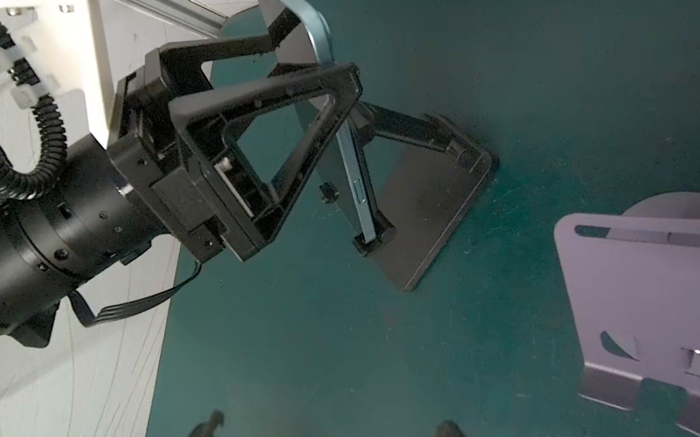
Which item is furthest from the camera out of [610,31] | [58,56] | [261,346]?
[261,346]

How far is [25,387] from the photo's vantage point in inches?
22.11

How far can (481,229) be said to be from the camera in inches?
11.84

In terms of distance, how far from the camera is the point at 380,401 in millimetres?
344

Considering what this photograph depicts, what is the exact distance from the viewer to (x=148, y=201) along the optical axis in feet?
0.555

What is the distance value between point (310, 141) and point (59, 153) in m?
0.109

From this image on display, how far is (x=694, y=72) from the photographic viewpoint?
0.749 ft

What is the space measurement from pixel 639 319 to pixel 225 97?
0.177 meters

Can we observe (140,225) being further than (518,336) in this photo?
No

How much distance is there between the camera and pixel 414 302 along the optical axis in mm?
331

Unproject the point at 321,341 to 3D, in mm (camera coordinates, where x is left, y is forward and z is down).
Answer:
(26, 398, 102)

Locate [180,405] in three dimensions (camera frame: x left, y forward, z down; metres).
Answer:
(0.225, 0.578, 0.231)

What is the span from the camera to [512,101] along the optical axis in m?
0.296

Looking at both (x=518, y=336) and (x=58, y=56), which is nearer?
(x=58, y=56)

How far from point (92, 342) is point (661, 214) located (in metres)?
0.669

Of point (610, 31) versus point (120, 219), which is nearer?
point (120, 219)

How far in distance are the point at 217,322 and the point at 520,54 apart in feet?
1.404

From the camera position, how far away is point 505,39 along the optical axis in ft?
0.998

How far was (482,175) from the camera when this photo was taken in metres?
0.296

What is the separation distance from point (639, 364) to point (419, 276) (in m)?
0.154

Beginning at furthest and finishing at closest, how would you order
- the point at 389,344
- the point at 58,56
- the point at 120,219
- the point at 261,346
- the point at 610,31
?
the point at 261,346
the point at 389,344
the point at 610,31
the point at 120,219
the point at 58,56

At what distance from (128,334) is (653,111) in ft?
2.216

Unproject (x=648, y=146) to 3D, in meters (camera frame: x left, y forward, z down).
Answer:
(-0.156, 0.239, -0.036)
